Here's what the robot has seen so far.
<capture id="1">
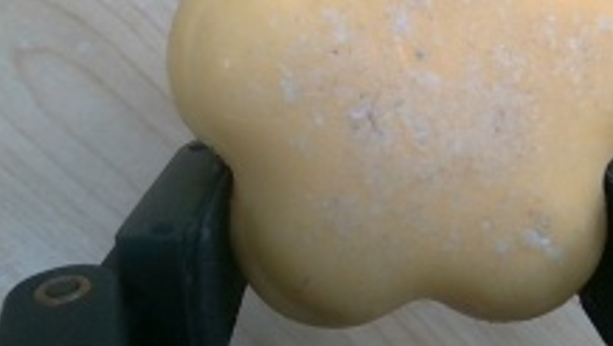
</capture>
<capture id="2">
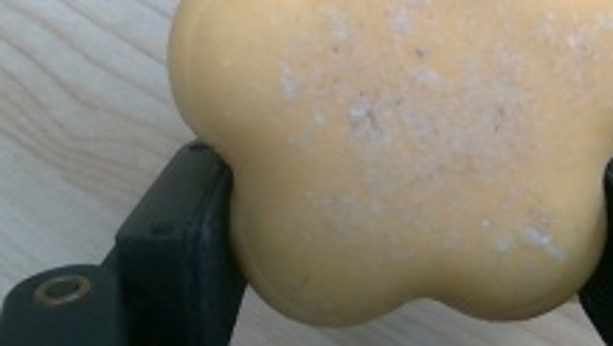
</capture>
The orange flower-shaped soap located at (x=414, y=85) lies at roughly 6.9 centimetres from the camera.
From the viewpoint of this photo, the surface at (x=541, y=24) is 6.7 centimetres away.
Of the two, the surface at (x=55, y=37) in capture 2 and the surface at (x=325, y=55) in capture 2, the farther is the surface at (x=55, y=37) in capture 2.
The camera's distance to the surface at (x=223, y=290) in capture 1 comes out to 8.0 centimetres.
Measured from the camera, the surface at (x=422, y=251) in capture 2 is 7.3 centimetres away.
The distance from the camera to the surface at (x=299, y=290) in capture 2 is 7.7 centimetres.
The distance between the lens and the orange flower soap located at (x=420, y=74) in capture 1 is 6.9 centimetres.
